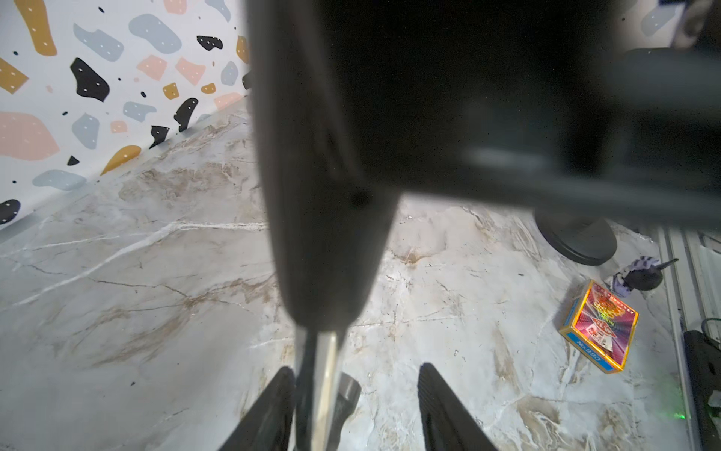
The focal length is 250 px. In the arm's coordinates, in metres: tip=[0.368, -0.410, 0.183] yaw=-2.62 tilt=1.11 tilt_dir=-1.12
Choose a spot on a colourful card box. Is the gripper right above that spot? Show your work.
Colourful card box: at (599, 325)
Where the gripper would land: (329, 411)
Error right in the image: about 0.311 m
Error up in the image: about 0.079 m
Image right, in the arm's axes = (cos(yaw), sin(yaw)) = (cos(-2.62), sin(-2.62)) = (-0.867, -0.498)
Image up, in the arm's axes = (-sin(yaw), cos(yaw)) = (0.498, -0.867)
Move = error right * image right + error up * image up = 0.311 * (-0.867, -0.498) + 0.079 * (0.498, -0.867) = (-0.230, -0.223) m
Goal = tip + move = (0.368, -0.410) + (-0.230, -0.223) = (0.138, -0.633) m
Distance to move = sqrt((-0.230)^2 + (-0.223)^2) = 0.320 m
Lined up (within 0.02 m)? 0.320 >= 0.02, so no
